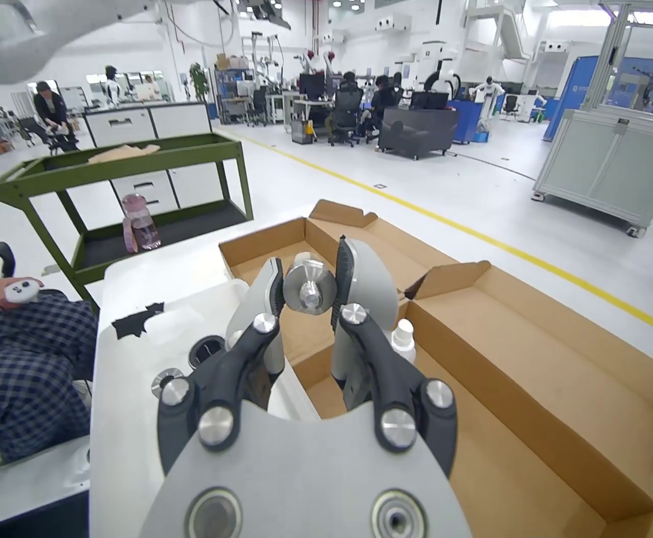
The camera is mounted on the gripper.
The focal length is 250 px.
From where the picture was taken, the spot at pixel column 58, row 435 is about 50.1 centimeters away.
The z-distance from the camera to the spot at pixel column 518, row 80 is 471.9 centimeters.
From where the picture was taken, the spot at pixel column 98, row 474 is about 19.9 centimeters away.
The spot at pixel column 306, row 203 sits 221.6 centimeters from the camera.
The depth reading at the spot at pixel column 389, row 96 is 351.8 centimeters.
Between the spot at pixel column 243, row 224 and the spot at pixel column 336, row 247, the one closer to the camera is the spot at pixel column 336, row 247.
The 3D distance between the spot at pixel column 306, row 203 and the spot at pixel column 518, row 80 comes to 609.6 centimeters.
